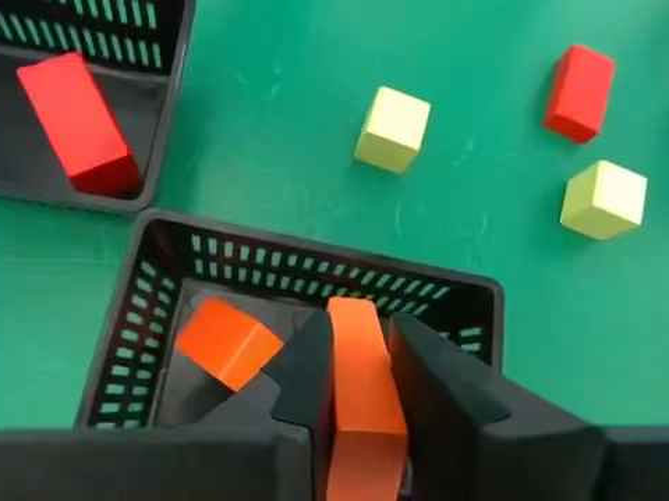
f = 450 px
Between the spot at pixel [137, 50] and the salmon wedge at [227, 343], the greater distance from the camera belongs to the spot at pixel [137, 50].
From where the picture was taken, the spot at pixel [625, 230] is about 28 centimetres away.
The estimated depth of the spot at pixel [356, 233] from the camera is 27 centimetres.
The direct distance between the salmon wedge at [227, 343] and the salmon bar at [354, 377] works out to 13 centimetres.
In the comparison between the salmon bar at [354, 377] and the red block at [80, 118], the closer to the camera is the salmon bar.
The distance from the spot at pixel [137, 50] to the red block at [80, 118] is 6 centimetres.
The Euclidean distance from the spot at pixel [623, 42] to the spot at pixel [356, 233] measures 27 centimetres.
